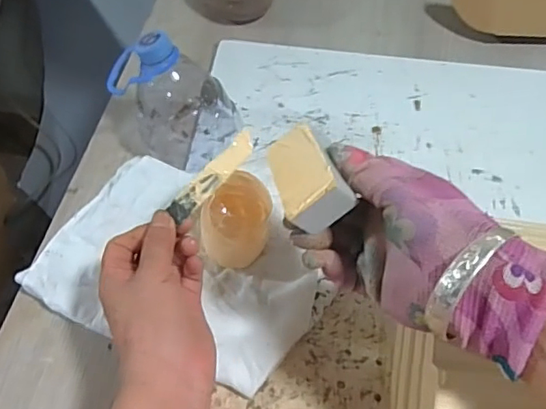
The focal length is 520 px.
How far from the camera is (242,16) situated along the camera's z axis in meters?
0.678

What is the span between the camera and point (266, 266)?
44.7 cm

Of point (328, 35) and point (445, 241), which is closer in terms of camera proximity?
point (445, 241)

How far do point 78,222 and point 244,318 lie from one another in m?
0.180

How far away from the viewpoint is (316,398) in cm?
39.3

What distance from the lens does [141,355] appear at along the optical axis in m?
0.288

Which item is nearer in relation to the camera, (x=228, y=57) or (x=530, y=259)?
(x=530, y=259)

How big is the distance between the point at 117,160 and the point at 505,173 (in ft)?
1.325

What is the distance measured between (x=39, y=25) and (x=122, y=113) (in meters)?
0.994

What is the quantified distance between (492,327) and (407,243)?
5.3 centimetres

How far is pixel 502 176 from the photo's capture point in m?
0.540

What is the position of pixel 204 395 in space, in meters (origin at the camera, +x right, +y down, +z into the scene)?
(-0.040, 0.110, 0.300)

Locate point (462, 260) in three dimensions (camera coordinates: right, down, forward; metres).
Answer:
(0.085, 0.025, 0.237)

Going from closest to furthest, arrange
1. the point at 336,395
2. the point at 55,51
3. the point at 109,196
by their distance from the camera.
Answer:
the point at 336,395
the point at 109,196
the point at 55,51

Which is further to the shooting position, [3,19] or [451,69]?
[3,19]

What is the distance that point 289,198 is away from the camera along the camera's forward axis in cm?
29.9

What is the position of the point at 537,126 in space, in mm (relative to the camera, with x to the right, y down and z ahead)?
(296, -88, 588)

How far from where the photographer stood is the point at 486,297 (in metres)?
0.238

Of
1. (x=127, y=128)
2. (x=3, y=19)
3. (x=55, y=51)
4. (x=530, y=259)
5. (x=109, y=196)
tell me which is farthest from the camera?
(x=55, y=51)

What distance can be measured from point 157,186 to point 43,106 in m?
1.267

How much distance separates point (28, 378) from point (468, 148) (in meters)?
0.474

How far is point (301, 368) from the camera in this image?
15.97 inches

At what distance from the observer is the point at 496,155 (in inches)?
22.04
